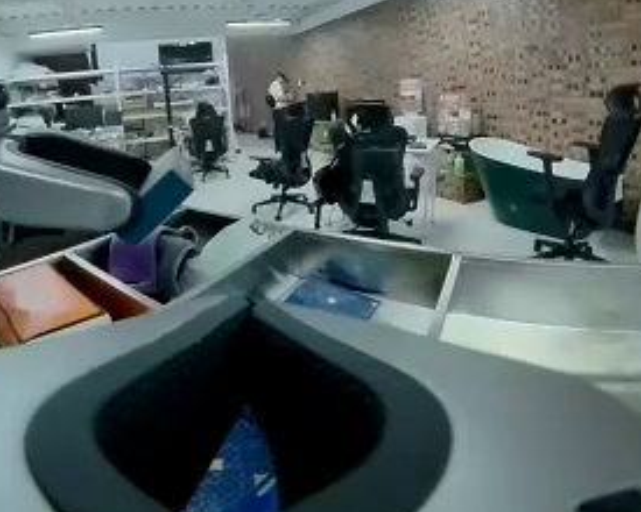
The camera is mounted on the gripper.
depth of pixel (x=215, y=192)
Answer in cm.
415 centimeters
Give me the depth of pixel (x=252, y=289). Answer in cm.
42 centimeters
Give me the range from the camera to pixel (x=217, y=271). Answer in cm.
40 centimeters
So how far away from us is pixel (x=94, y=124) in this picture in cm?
418 centimeters
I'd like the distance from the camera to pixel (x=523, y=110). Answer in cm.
306 centimeters
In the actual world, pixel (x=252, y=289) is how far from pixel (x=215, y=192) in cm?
399 centimeters
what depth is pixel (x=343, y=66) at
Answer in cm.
469 centimeters
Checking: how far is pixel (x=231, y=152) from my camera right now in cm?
505 centimeters
